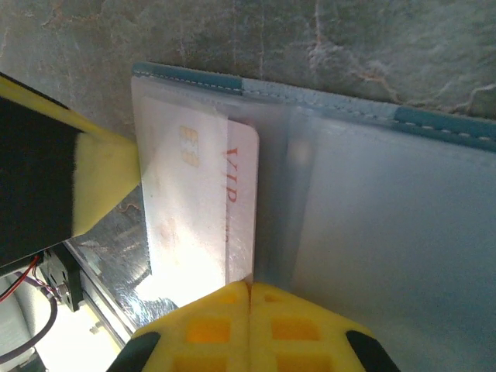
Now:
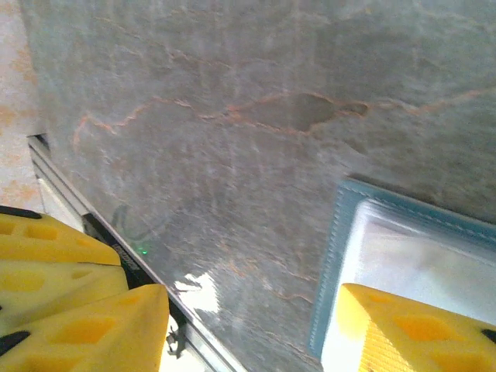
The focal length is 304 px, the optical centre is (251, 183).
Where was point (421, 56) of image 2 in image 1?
out of view
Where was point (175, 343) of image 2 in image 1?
[69, 292]
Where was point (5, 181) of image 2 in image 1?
out of view
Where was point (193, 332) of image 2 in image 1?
[84, 277]
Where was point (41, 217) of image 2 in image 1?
out of view
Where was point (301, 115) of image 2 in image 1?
out of view
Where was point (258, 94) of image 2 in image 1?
out of view
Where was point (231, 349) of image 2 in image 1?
[108, 286]
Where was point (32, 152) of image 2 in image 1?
out of view
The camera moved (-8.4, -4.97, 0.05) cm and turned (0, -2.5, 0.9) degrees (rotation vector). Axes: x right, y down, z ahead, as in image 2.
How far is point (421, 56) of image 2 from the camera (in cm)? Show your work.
Match in image 1: out of view, so can't triangulate
Estimated depth ≈ 9.4 cm
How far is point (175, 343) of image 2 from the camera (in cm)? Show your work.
Match in image 1: (69, 292)
Lens distortion: small
Corrected for the turn = (69, 292) rotated by (0, 2.5, -0.9) degrees = (88, 292)
Disparity in x = 88 - 175 = -87 px
Pixels from centre = 88 - 251 = -163 px
Depth = (focal length * move right - pixels from centre * move ahead) / disparity = (304 * (-8.4) - (-163) * 0.05) / (-87) = (-2553.6 - (-8.15)) / (-87) = -2545.45 / (-87) = 29.3 cm
